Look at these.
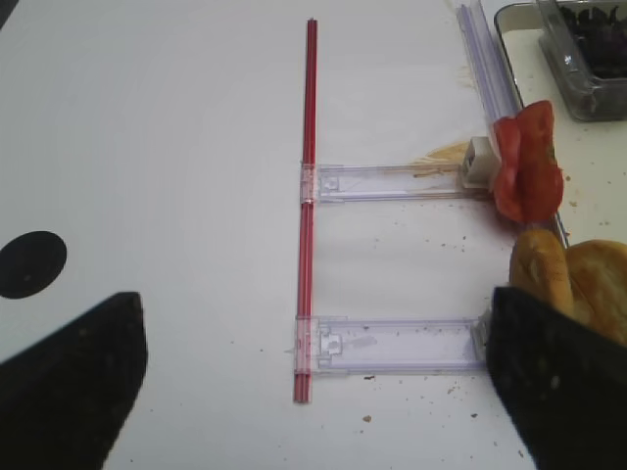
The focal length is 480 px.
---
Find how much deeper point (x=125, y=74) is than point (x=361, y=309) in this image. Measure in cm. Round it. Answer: Around 16 centimetres.
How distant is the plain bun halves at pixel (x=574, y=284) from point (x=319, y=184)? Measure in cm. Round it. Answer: Around 21 centimetres.
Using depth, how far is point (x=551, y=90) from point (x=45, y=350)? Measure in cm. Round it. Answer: Around 47 centimetres.
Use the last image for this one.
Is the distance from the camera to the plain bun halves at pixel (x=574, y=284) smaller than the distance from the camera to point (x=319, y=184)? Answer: Yes.
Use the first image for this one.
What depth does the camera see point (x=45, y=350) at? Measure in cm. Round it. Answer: Around 9 centimetres.
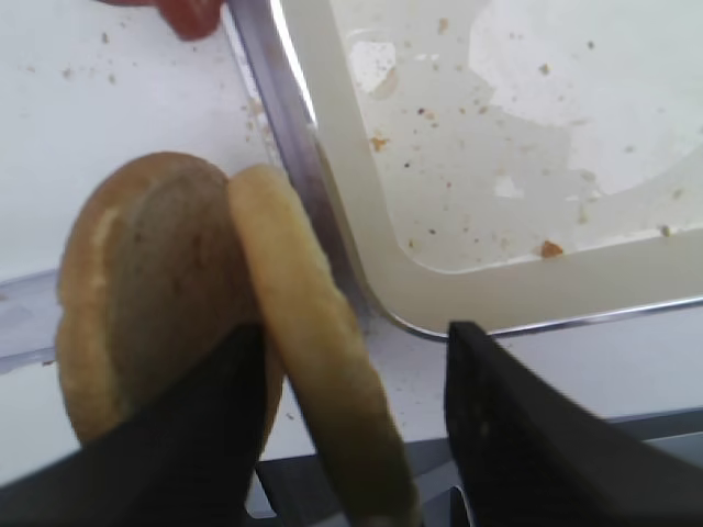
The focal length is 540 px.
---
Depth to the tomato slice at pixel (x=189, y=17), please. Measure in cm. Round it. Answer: Around 11 centimetres.
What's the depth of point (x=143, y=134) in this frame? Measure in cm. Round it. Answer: Around 17 centimetres.
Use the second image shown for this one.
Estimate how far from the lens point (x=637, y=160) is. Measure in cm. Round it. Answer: Around 16 centimetres.
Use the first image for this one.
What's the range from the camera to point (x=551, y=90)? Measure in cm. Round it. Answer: Around 45 centimetres.
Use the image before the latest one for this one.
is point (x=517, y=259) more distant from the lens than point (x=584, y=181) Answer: No.
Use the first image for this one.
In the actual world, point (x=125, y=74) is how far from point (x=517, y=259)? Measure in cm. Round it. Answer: Around 42 centimetres.
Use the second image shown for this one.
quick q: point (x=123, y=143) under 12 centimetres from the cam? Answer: No.
